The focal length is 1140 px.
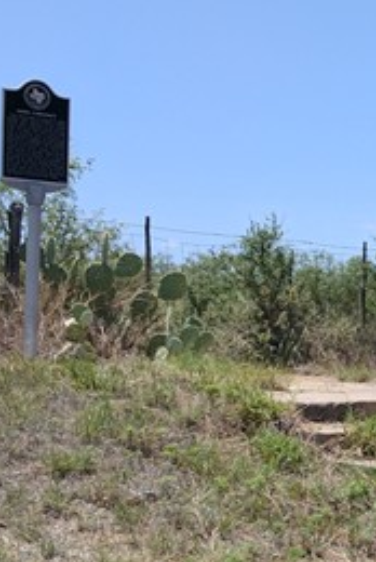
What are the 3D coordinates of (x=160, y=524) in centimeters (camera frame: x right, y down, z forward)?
(-15, 134, 623)

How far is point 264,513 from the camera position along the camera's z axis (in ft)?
21.6

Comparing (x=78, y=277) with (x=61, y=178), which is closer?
(x=61, y=178)

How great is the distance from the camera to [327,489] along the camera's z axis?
6.98 meters

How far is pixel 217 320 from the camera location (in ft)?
47.0

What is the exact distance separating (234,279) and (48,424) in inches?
301

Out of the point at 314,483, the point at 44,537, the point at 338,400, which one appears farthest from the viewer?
the point at 338,400

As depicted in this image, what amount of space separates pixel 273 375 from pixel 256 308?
15.9 ft

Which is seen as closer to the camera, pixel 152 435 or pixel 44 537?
pixel 44 537

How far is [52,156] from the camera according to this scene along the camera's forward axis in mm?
9874

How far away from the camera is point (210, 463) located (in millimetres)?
7072

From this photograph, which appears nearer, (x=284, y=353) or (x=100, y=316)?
(x=100, y=316)

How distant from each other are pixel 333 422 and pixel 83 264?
4.51 m

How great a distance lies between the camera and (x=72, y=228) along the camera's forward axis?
15.4 metres

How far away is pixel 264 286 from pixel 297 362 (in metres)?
1.04

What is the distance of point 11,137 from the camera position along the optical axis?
9714 millimetres

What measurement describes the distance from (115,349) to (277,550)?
15.6 feet

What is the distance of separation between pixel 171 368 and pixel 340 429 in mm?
1614

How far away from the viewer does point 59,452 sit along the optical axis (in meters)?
6.87

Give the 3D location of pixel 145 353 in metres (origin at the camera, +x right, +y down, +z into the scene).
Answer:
(-0.40, 0.69, 10.94)

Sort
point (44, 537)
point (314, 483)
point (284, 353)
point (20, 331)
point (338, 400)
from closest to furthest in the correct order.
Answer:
1. point (44, 537)
2. point (314, 483)
3. point (338, 400)
4. point (20, 331)
5. point (284, 353)

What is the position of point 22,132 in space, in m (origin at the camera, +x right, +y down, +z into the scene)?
(-1.38, -1.23, 9.75)

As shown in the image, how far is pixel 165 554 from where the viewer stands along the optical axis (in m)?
5.85
